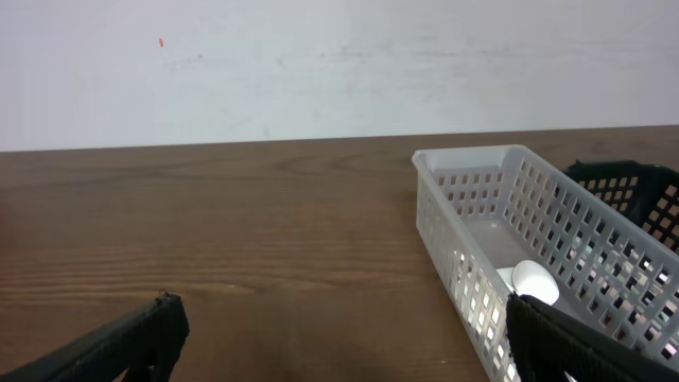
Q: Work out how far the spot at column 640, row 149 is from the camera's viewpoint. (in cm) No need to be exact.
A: about 58 centimetres
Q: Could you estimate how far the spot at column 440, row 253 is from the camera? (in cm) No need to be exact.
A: about 31 centimetres
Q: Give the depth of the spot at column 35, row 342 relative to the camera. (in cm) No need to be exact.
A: about 27 centimetres
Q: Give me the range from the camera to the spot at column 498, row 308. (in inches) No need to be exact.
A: about 8 inches
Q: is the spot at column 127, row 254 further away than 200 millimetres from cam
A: yep
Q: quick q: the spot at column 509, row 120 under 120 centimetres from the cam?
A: yep
